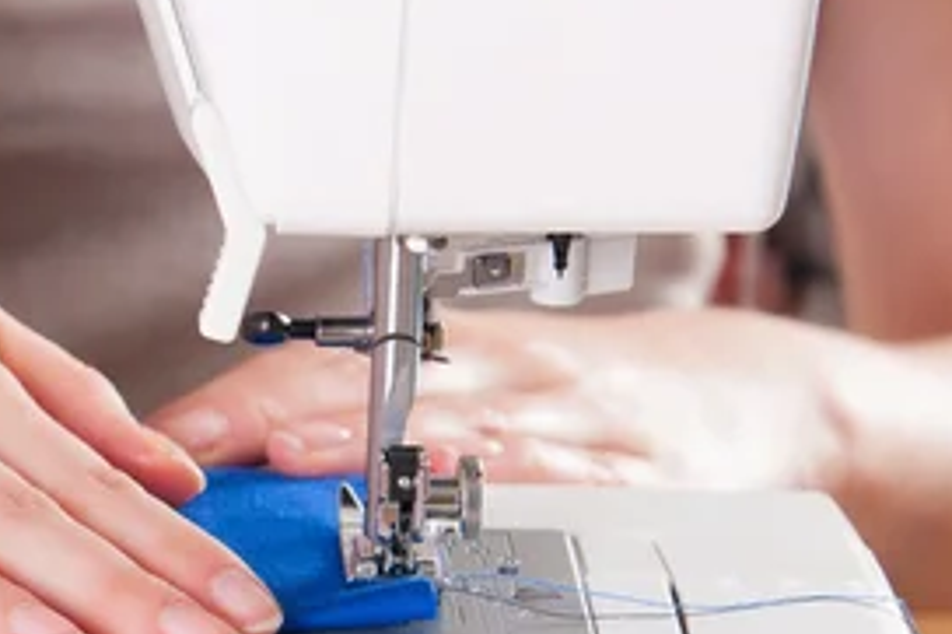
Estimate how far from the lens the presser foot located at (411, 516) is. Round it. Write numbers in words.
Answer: thirty-one inches
